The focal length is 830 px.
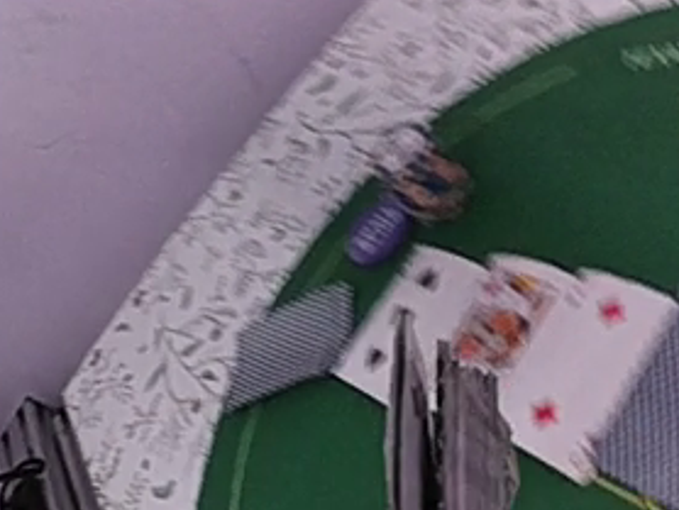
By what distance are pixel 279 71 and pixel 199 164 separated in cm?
11.5

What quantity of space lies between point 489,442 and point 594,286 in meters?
0.268

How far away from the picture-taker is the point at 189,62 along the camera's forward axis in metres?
0.741

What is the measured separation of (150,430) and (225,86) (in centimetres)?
34.1

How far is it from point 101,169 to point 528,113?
0.423 metres

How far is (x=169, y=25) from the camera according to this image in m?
0.722

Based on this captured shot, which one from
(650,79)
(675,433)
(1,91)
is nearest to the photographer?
(675,433)

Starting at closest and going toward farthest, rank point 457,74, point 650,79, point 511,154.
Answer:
point 650,79, point 511,154, point 457,74

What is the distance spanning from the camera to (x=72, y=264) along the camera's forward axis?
75.3 centimetres

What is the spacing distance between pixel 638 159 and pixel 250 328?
0.858ft

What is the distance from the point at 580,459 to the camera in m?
0.309

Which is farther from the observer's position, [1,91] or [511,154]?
[1,91]

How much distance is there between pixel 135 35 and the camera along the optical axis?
0.713 meters

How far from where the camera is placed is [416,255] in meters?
0.456

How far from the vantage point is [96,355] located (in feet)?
2.293

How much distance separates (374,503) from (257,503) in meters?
0.088

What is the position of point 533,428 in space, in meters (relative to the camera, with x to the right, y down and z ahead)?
(0.079, 0.071, 0.329)

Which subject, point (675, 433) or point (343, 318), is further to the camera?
point (343, 318)

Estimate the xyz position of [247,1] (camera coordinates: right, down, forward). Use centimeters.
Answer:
(-8.8, -23.3, 74.5)

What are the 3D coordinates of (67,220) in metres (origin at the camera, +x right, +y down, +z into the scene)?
(-0.250, -0.035, 0.739)

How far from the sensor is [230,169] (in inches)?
28.09

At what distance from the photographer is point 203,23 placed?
0.736m
